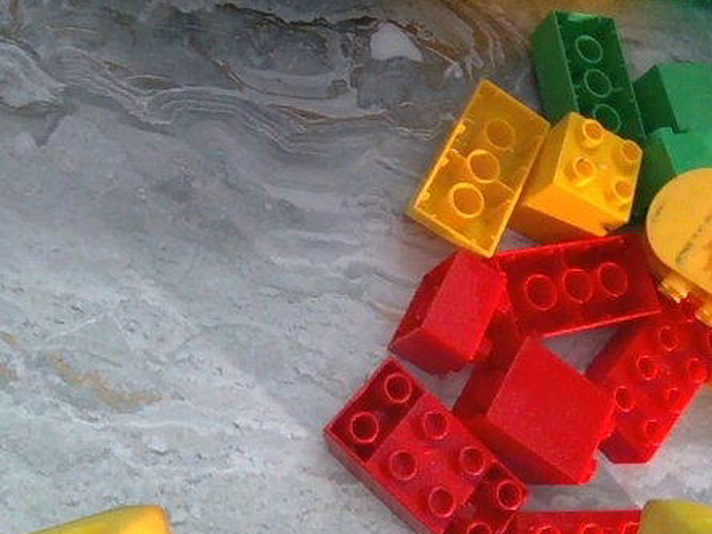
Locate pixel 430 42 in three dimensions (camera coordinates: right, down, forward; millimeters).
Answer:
(31, -92, 263)

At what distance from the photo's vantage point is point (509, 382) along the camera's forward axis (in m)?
0.190

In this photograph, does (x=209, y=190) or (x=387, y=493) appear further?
(x=209, y=190)

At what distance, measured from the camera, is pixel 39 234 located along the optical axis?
0.647ft

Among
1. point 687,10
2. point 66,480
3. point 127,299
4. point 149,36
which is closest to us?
point 66,480

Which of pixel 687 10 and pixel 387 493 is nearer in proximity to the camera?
pixel 387 493

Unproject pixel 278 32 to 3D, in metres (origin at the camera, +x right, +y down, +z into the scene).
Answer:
(-0.029, -0.088, 0.243)

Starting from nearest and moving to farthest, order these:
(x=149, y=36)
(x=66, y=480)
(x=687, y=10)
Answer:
1. (x=66, y=480)
2. (x=149, y=36)
3. (x=687, y=10)

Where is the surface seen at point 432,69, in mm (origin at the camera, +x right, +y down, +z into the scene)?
(31, -80, 259)

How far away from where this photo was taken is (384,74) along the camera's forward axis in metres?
0.251

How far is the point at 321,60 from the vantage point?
245mm

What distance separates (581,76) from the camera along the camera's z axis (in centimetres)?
25.7

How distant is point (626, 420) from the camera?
8.27 inches

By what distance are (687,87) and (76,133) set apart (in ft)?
0.761

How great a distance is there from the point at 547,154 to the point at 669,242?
5.2cm

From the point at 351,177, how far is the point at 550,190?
0.233ft

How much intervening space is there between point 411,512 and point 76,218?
0.449ft

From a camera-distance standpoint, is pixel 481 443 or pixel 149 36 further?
pixel 149 36

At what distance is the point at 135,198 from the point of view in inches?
8.22

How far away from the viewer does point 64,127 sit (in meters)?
0.210

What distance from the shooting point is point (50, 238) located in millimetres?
198

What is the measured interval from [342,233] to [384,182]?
0.027 metres

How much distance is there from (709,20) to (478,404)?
256 mm
